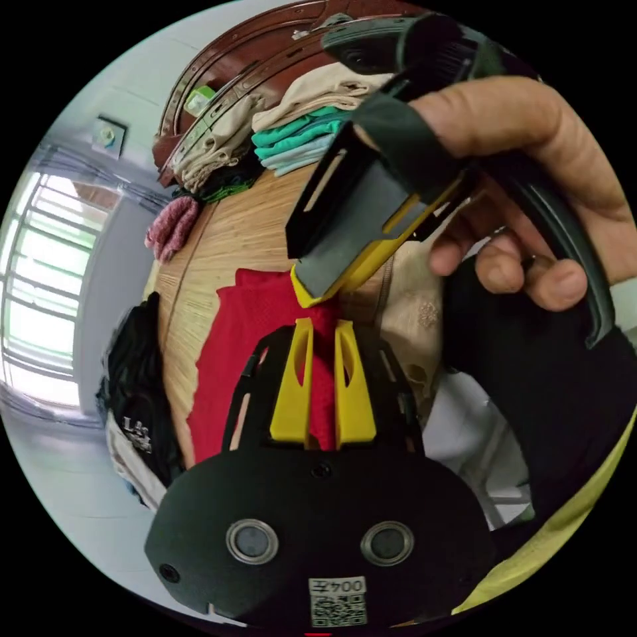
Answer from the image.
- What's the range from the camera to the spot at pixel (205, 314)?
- The spot at pixel (205, 314) sits about 22.3 in away.
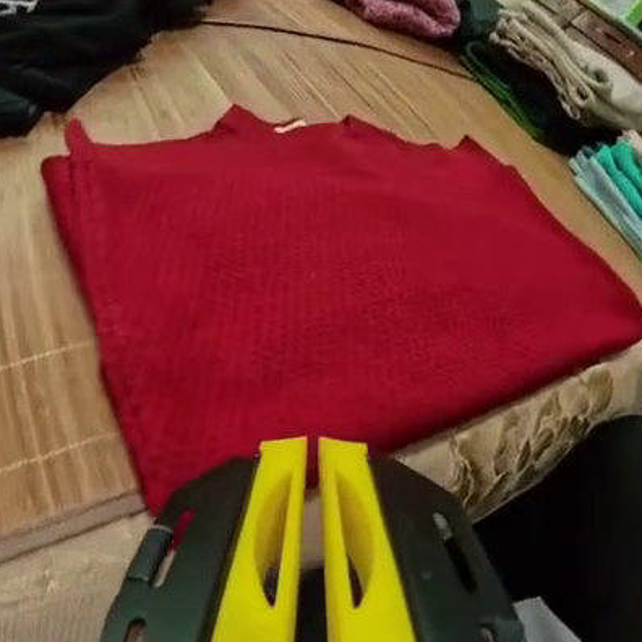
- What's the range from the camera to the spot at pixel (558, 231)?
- The spot at pixel (558, 231) sits about 26.9 in away.
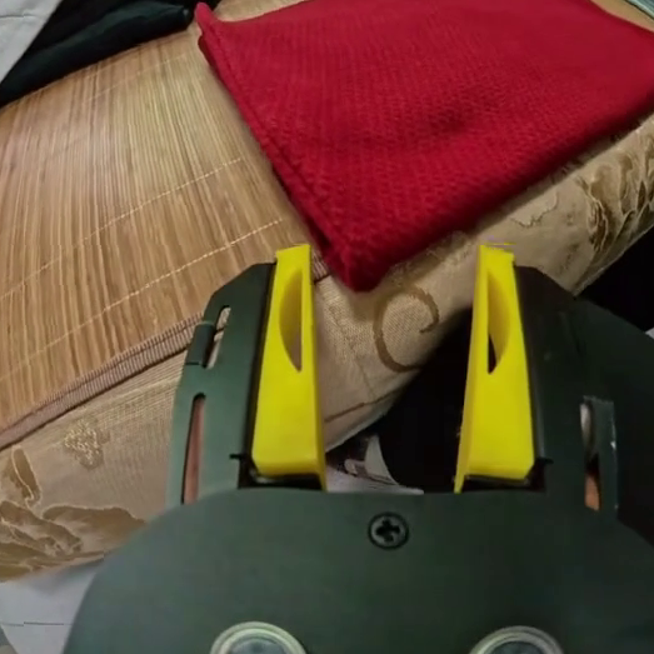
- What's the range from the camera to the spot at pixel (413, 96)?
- The spot at pixel (413, 96) sits about 10.0 in away.
